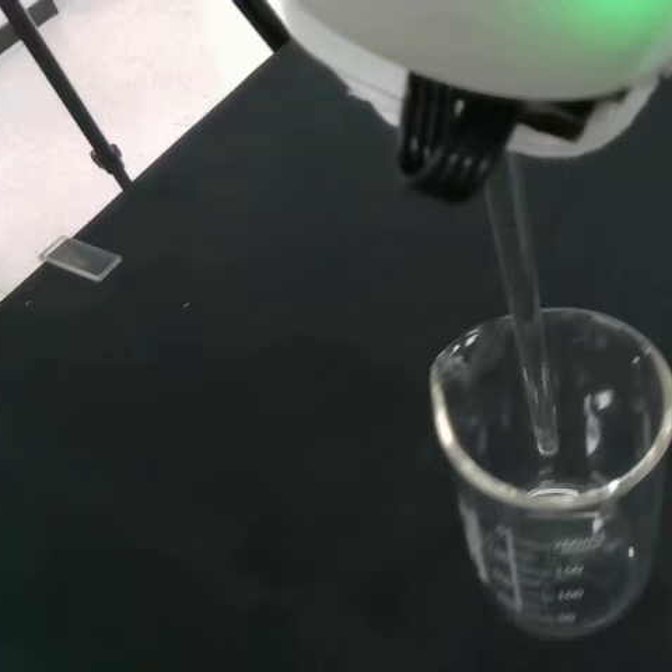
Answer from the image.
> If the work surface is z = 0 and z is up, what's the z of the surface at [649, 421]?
8.8 centimetres
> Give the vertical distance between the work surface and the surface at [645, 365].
9.6 centimetres
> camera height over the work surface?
29.8 centimetres
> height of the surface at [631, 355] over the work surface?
9.4 centimetres
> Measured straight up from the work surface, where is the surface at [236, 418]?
0.0 centimetres
